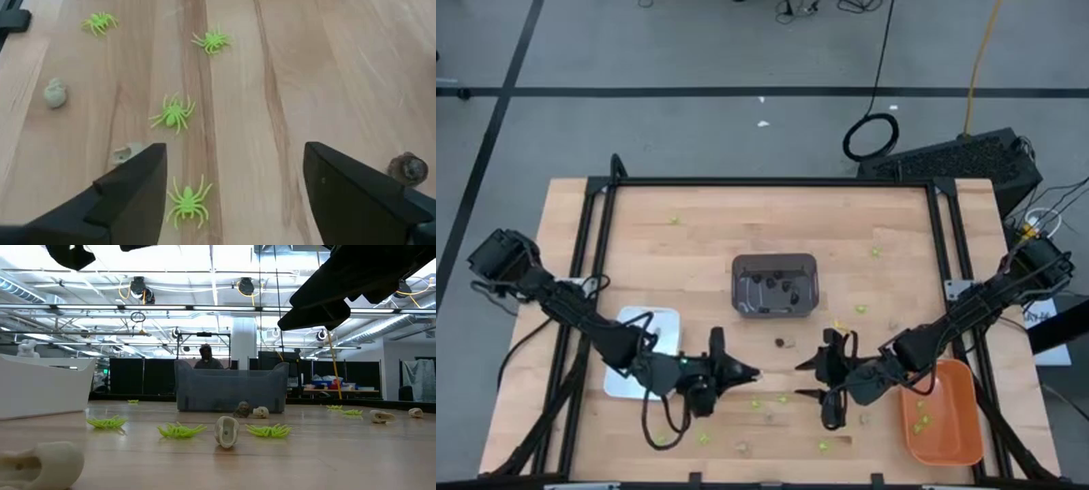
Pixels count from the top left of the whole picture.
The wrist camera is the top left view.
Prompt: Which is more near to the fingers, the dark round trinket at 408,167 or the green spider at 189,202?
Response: the green spider

